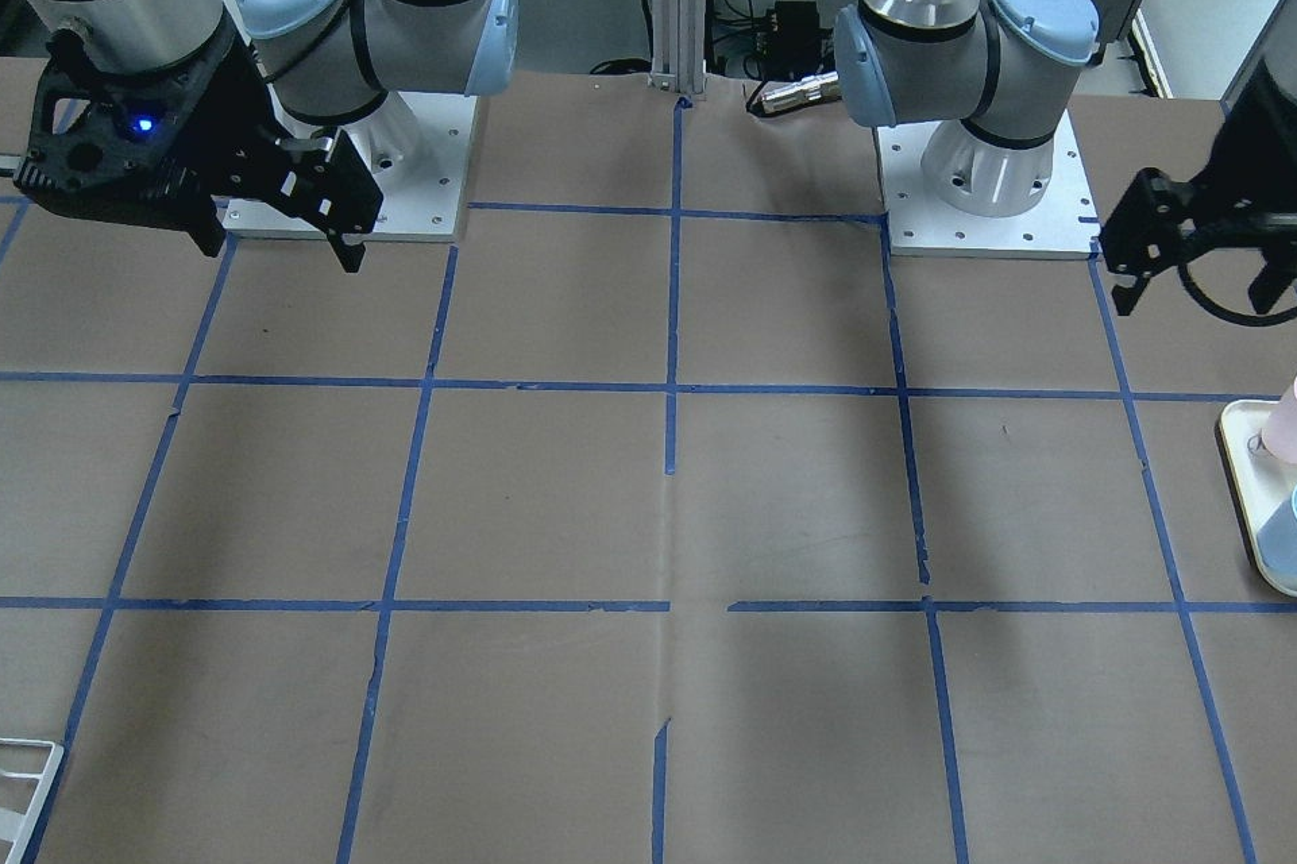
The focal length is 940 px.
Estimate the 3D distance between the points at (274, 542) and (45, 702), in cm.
21.4
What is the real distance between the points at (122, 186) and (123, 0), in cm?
7.8
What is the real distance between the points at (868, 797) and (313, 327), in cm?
72.5
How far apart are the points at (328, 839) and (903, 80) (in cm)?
84.8
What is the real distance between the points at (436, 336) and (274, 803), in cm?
47.4
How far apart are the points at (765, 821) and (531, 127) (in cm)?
85.0
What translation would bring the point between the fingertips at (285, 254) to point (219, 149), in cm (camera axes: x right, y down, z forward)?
2.6, -2.6, -12.4
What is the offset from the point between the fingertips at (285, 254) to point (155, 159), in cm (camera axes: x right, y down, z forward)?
2.8, -0.3, -17.9
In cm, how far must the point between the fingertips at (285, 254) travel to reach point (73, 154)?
18.3
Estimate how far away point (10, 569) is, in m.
0.839
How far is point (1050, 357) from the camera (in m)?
1.016
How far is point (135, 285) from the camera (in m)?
1.002
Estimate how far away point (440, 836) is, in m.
0.748
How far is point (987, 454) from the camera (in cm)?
94.7
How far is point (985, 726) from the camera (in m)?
0.811
